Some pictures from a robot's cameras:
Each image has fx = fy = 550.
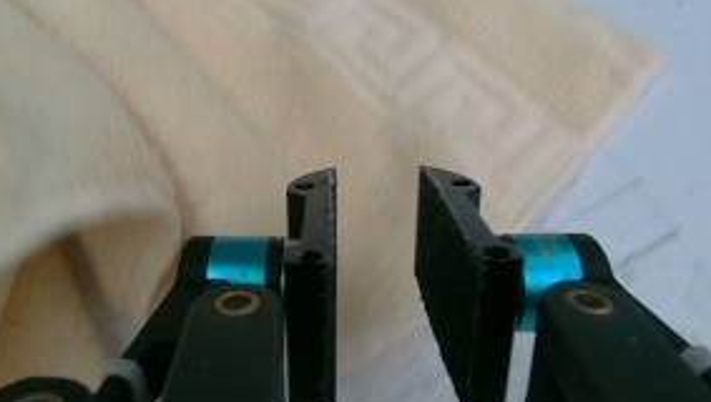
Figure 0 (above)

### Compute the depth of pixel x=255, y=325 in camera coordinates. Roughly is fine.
6 centimetres

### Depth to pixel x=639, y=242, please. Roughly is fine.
18 centimetres

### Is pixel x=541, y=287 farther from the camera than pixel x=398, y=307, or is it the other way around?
Pixel x=398, y=307

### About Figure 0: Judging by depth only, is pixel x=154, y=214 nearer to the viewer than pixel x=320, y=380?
No

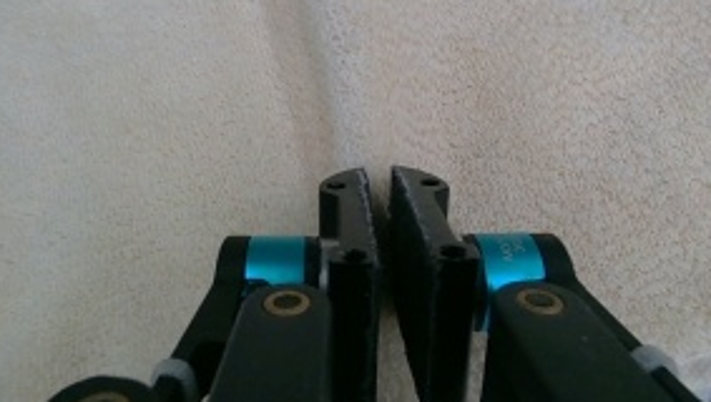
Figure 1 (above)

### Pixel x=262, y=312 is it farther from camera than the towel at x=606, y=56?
No

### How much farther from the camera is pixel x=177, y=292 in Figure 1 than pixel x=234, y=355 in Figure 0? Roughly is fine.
8 centimetres

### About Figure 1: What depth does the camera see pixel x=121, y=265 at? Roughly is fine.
14 centimetres

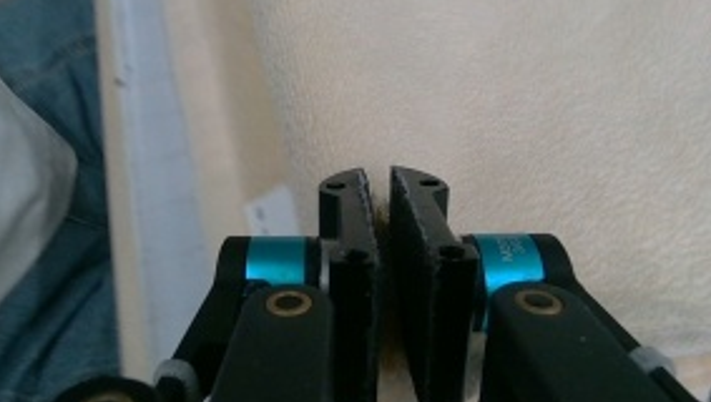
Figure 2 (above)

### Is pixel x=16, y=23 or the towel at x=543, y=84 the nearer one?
The towel at x=543, y=84

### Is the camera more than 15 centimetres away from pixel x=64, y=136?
Yes

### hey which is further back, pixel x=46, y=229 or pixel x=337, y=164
Pixel x=46, y=229

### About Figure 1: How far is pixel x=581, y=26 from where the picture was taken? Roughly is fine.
17 centimetres

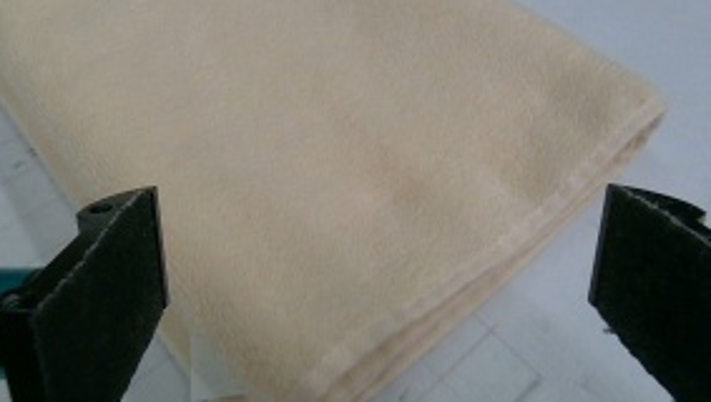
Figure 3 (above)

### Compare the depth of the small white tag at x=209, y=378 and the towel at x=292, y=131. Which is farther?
The towel

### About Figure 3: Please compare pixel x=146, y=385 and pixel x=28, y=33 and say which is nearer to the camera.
Pixel x=146, y=385

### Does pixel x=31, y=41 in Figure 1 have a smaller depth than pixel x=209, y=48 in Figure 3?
Yes

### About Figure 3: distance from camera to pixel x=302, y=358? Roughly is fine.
13 centimetres

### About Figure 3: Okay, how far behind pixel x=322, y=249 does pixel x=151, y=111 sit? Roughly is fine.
3 centimetres

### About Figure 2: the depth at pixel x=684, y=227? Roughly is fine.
18 centimetres

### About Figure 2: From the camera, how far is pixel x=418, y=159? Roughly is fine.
19 centimetres

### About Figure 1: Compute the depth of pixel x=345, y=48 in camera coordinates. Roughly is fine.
16 centimetres

